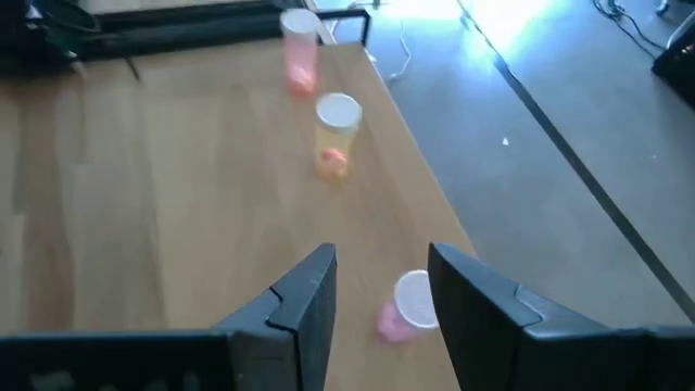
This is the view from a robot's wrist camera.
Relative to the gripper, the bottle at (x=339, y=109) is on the left.
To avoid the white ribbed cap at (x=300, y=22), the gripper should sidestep right.
